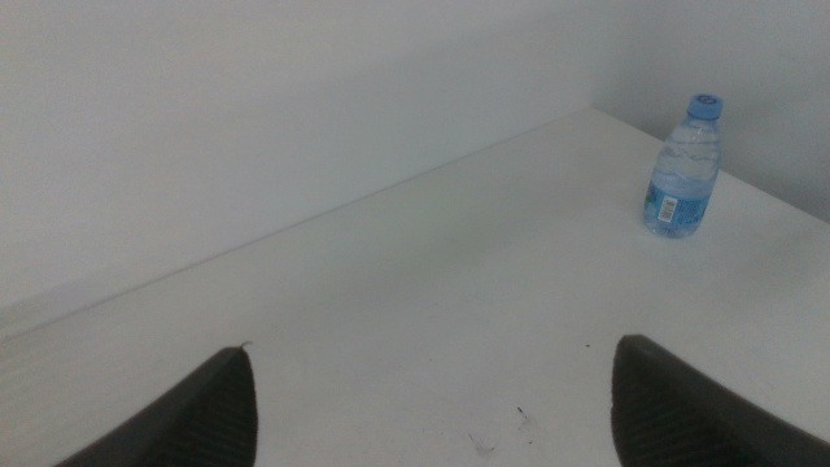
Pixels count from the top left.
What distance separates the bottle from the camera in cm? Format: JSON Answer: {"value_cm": 61.9}
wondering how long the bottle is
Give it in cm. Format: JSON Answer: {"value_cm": 16.4}
